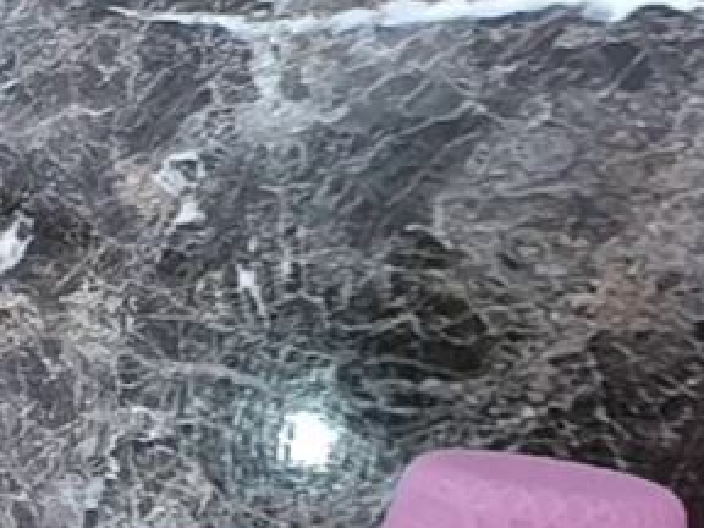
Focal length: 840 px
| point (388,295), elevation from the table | 0.0 cm. |
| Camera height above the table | 12.6 cm. |
